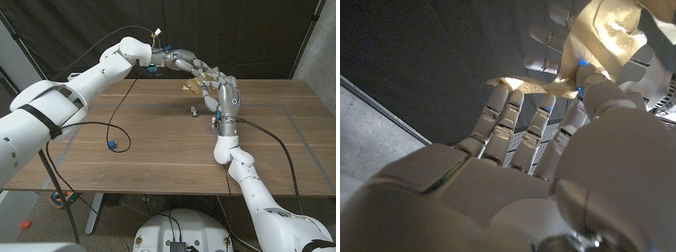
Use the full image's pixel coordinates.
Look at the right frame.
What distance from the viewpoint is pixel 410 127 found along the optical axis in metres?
0.807

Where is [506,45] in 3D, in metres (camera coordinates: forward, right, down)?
(0.507, -0.001, -0.236)

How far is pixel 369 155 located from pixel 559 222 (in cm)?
88.3

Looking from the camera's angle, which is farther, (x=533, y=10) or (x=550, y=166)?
(x=533, y=10)

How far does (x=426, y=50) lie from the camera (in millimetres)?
531

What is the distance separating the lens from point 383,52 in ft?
1.772

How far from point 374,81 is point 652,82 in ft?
2.577

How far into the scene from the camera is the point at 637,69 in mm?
192

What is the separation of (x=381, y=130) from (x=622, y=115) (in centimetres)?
95.0

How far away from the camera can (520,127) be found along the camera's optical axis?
81.2 cm

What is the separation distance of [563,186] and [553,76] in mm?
593

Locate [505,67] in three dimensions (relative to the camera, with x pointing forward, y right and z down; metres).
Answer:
(0.564, -0.006, -0.190)

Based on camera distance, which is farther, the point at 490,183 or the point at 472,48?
the point at 472,48

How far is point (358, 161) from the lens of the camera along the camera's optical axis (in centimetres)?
67.9

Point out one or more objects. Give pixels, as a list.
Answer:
- envelope (611, 29)
- pale seal strip (514, 86)

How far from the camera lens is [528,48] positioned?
514 millimetres

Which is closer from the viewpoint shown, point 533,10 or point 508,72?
point 533,10

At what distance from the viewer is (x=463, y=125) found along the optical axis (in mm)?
798
